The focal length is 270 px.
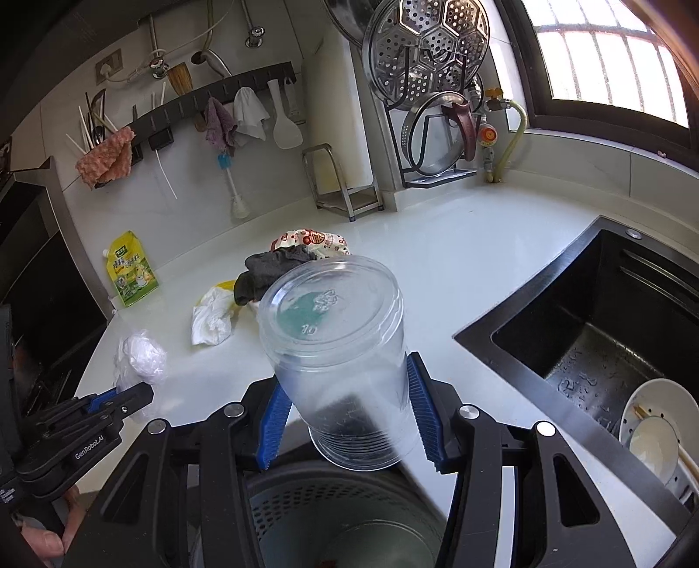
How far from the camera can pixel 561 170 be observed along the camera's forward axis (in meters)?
0.40

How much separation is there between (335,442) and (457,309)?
17.8 cm

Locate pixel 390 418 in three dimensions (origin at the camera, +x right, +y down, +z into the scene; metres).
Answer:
(0.018, 0.054, 0.112)

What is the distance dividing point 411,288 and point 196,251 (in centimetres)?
57.9

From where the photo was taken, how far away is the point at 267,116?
501 millimetres

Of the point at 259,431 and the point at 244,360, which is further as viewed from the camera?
the point at 244,360

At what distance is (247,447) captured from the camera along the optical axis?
0.209 ft

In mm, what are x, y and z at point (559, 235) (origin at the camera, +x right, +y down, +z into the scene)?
(313, -94, 306)

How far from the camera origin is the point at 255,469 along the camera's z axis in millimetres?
61

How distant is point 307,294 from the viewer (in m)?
0.10

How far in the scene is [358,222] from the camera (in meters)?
0.52

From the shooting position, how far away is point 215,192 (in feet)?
1.92

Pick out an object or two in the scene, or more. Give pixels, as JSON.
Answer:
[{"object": "black sink", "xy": [612, 332]}, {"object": "grey bin", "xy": [345, 520]}, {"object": "clear plastic cup", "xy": [337, 345]}]

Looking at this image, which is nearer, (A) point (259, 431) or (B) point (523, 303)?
(A) point (259, 431)

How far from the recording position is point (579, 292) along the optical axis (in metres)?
0.28

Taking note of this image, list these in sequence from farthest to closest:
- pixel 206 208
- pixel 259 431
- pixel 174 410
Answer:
pixel 206 208 → pixel 174 410 → pixel 259 431

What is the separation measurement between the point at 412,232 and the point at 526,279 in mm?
210

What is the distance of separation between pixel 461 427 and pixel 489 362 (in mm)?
138
